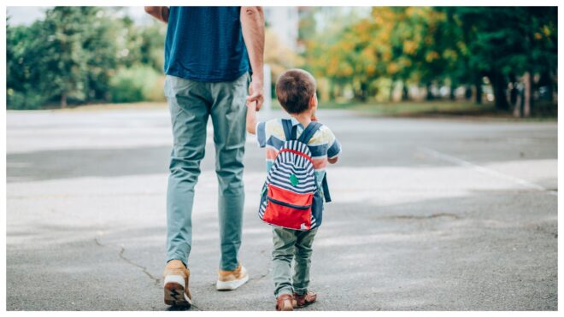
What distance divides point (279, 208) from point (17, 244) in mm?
2287

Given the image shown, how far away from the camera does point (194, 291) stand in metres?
3.62

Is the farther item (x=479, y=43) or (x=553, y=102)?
(x=553, y=102)

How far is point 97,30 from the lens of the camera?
332 inches

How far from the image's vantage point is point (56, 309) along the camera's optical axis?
3291mm

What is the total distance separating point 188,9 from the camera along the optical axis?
11.7 feet

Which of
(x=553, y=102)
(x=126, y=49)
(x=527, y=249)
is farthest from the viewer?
(x=553, y=102)

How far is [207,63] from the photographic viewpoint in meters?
3.54

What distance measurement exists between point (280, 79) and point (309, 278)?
1.09 meters

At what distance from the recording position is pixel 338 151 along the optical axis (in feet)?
11.2

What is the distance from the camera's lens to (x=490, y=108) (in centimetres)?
3262

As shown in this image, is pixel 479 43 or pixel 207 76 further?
pixel 479 43

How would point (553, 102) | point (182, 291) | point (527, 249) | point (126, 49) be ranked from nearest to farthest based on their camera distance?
point (182, 291)
point (527, 249)
point (126, 49)
point (553, 102)

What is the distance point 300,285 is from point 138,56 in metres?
10.1

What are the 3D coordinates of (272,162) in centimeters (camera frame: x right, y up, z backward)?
(-5, -2, -338)

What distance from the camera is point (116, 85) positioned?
34.0 feet

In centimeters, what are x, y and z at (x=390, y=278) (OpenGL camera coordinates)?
(58, -64, -386)

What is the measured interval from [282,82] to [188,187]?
2.36ft

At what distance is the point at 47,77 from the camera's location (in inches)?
279

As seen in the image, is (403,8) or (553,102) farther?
(553,102)

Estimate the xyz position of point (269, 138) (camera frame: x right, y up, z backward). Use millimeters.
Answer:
(-57, 91, -3361)

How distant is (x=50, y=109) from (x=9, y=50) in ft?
9.89

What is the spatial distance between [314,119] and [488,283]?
128 cm
